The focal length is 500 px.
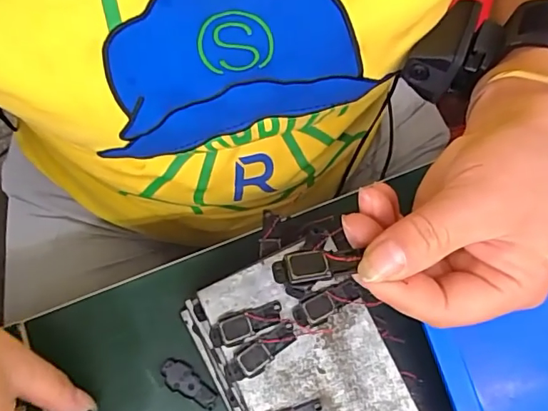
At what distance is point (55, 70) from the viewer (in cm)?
24.1

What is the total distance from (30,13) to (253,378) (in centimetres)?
20.4

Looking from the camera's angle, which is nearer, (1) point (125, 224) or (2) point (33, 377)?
(2) point (33, 377)

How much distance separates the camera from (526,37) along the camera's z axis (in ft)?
0.833

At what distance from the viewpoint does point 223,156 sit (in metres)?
0.342

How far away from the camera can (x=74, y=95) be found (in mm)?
255

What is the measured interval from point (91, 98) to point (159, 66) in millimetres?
39

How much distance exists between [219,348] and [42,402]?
0.100 meters

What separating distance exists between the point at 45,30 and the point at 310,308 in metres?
0.186

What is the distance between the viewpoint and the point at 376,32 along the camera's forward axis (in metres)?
0.255

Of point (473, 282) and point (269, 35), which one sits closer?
point (473, 282)

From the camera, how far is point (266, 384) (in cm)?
26.3

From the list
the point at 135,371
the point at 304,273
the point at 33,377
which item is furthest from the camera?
the point at 135,371

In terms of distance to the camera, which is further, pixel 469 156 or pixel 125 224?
pixel 125 224

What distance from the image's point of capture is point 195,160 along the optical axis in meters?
0.342

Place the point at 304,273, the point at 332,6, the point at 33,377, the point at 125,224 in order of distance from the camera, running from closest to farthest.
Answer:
the point at 304,273 → the point at 332,6 → the point at 33,377 → the point at 125,224

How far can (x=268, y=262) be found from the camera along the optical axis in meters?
0.275

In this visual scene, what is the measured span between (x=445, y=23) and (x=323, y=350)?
199 millimetres

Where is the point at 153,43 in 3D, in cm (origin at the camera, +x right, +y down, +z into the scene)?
(-5.9, -8.0, 24.6)

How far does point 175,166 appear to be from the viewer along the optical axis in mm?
344

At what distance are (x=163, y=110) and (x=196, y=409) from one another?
0.586 ft

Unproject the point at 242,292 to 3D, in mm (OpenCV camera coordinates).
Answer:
(-17, 47, 272)

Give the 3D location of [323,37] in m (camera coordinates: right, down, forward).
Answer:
(0.025, -0.084, 0.252)
